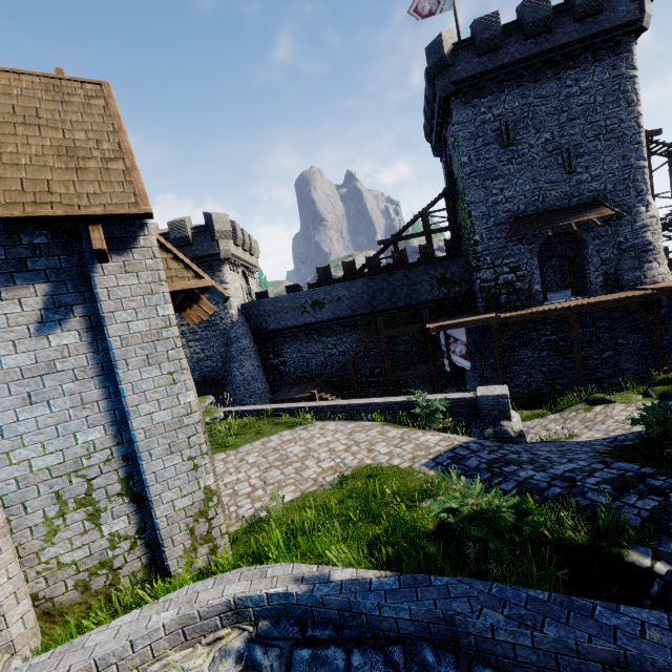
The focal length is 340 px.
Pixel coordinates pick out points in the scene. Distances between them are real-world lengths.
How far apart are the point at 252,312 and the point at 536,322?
20260 millimetres

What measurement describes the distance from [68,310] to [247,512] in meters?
5.16

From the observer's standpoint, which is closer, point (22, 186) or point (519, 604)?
point (519, 604)

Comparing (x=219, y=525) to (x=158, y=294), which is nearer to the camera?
(x=158, y=294)

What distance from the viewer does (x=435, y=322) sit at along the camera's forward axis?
21969mm

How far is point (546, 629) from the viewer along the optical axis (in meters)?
3.17

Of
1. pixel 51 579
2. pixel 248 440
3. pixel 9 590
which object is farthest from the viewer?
pixel 248 440

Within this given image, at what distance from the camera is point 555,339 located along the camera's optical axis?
68.8 ft

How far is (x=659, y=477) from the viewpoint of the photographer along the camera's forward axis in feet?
20.1

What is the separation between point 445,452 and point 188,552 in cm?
577

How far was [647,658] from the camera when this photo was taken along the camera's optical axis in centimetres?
283

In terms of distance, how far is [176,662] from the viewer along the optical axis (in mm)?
3996

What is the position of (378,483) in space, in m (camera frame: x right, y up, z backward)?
(0.94, -3.25, -7.41)

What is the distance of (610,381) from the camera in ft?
66.3

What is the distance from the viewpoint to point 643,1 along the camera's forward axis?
701 inches

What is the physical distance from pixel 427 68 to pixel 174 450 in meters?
25.7

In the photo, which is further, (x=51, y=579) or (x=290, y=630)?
(x=51, y=579)

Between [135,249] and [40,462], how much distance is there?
11.2ft

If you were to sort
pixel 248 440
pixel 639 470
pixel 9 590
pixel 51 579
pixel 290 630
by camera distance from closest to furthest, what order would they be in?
pixel 290 630
pixel 9 590
pixel 51 579
pixel 639 470
pixel 248 440

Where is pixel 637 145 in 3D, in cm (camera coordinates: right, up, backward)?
(1724, 1088, -1919)

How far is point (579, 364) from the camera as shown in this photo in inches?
745

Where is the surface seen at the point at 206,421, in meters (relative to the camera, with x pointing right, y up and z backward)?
(-5.88, -3.88, -15.23)

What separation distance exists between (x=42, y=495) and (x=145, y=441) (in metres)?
1.44
